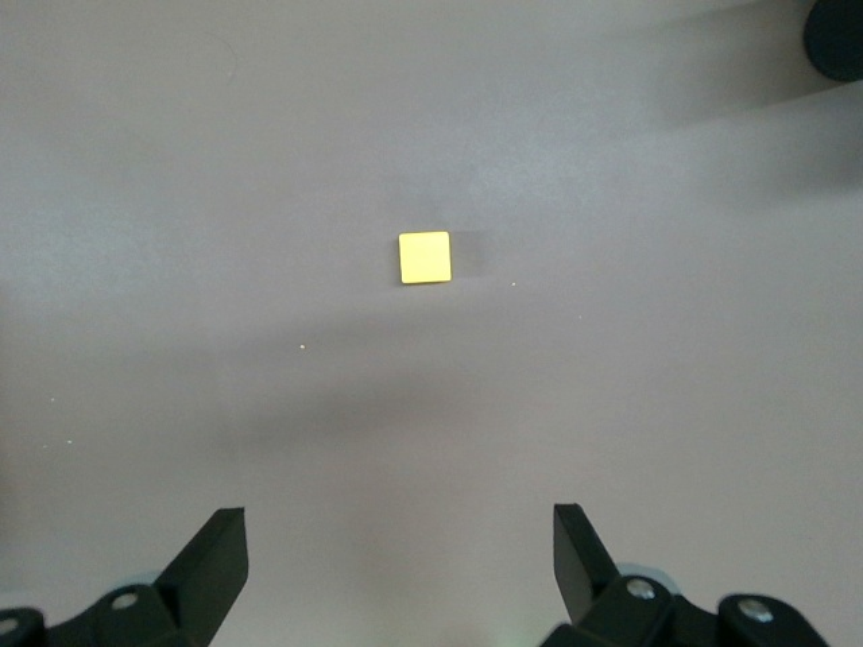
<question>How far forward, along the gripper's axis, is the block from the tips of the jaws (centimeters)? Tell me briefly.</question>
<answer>Around 37.4 cm to go.</answer>
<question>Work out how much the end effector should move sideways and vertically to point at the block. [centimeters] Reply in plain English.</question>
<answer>Needs 0.5 cm to the right and 8.5 cm up to point at the block.</answer>
